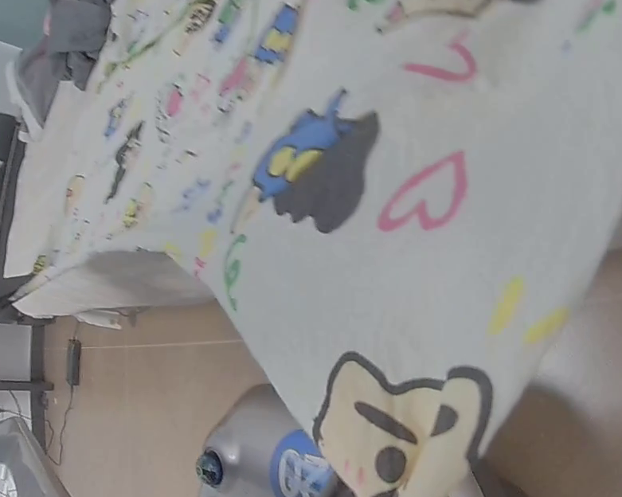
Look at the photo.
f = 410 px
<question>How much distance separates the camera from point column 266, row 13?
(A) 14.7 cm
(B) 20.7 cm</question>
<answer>(B)</answer>
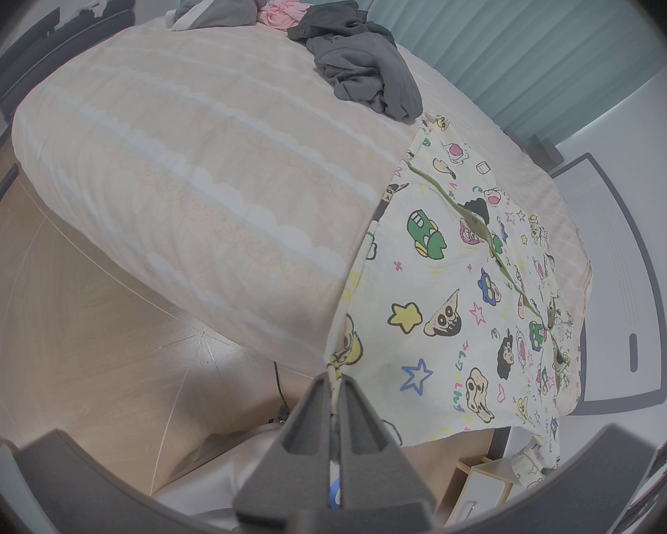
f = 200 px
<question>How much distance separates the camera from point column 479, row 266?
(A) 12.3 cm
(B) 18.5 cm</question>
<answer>(B)</answer>
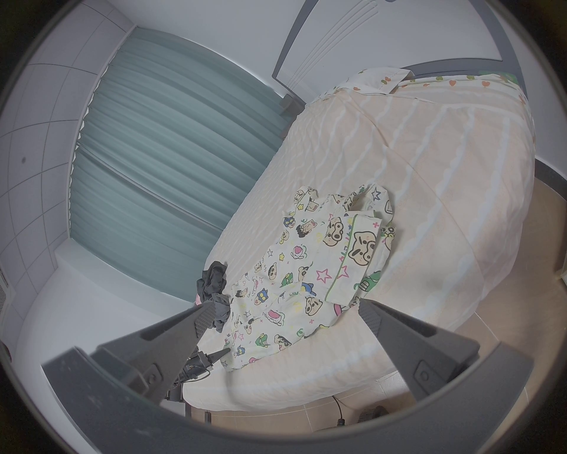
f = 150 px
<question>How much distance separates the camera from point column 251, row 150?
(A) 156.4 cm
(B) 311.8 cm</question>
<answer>(A)</answer>
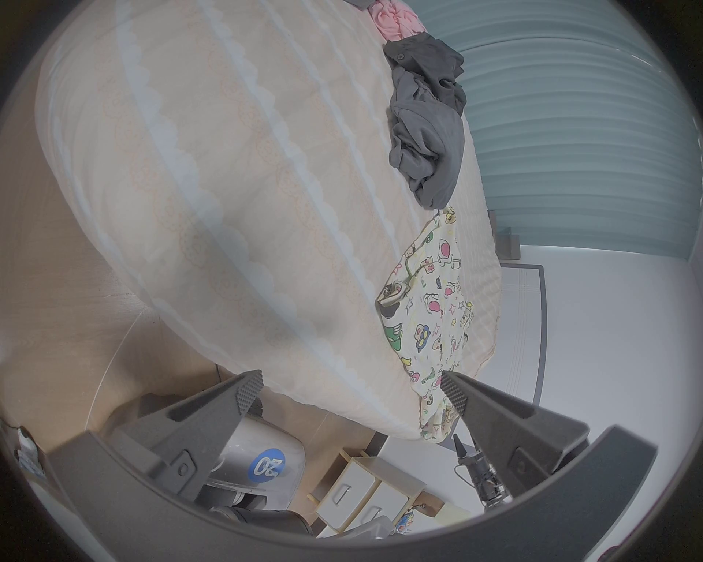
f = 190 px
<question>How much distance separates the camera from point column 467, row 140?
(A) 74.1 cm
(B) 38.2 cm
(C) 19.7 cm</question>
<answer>(A)</answer>
